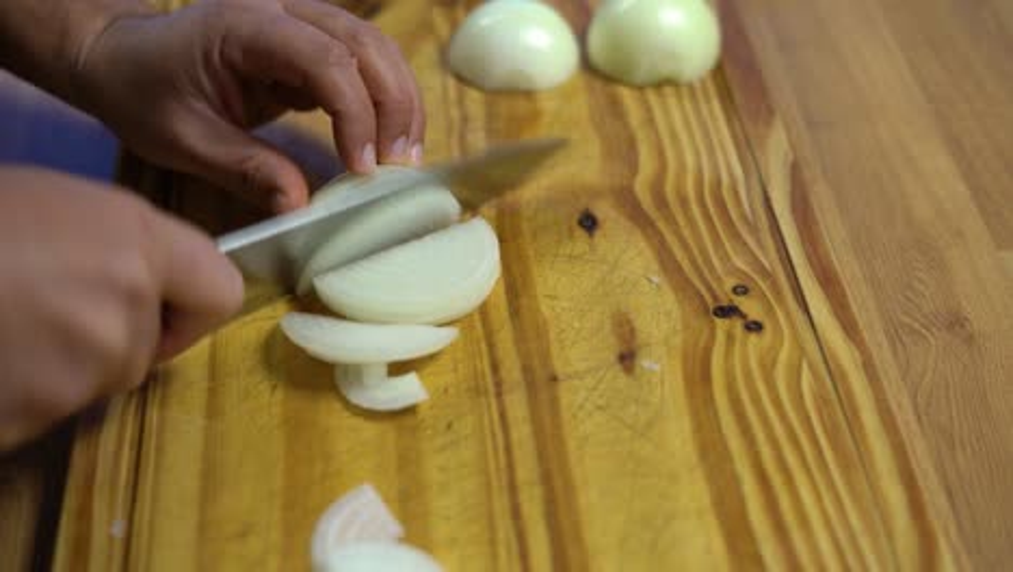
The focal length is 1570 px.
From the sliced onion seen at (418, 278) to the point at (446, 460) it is three inches.
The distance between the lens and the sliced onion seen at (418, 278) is twenty-six inches.
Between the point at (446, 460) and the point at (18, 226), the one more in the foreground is the point at (18, 226).
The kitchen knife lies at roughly twenty-five inches from the camera.
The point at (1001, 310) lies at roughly twenty-eight inches from the camera.
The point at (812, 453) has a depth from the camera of twenty-five inches.
